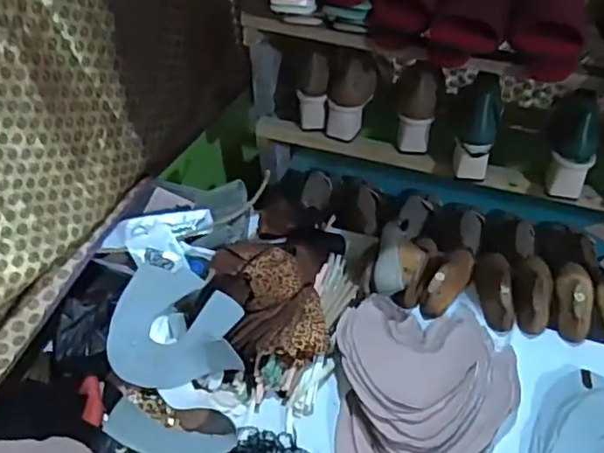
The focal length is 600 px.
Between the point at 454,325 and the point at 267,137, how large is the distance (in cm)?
46.3

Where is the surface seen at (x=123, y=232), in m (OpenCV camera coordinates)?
(-0.275, 0.009, 0.910)

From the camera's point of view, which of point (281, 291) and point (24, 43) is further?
point (281, 291)

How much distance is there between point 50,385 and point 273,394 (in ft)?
1.060

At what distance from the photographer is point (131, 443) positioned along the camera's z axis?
730mm

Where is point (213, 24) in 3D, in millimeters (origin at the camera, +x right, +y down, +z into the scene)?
(-175, -400, 1172)

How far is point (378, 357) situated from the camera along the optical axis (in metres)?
0.774

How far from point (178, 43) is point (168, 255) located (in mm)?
412

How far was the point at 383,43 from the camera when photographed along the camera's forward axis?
82.6cm

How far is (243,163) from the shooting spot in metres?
1.541

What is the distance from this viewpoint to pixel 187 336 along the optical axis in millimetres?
798

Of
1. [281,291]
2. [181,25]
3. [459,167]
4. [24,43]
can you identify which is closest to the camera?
[24,43]

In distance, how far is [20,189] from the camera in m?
0.759

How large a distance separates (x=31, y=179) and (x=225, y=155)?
75.2 centimetres

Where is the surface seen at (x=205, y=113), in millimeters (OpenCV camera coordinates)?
(-204, -240, 1256)

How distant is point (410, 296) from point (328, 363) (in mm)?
160

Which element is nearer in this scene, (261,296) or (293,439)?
(293,439)

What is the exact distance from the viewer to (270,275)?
2.764ft

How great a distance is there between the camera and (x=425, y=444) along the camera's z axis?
701 millimetres

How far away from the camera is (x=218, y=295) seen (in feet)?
2.629

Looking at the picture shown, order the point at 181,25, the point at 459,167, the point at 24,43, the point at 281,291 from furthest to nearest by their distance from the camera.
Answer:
the point at 181,25 > the point at 459,167 > the point at 281,291 > the point at 24,43

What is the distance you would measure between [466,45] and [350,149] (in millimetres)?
337
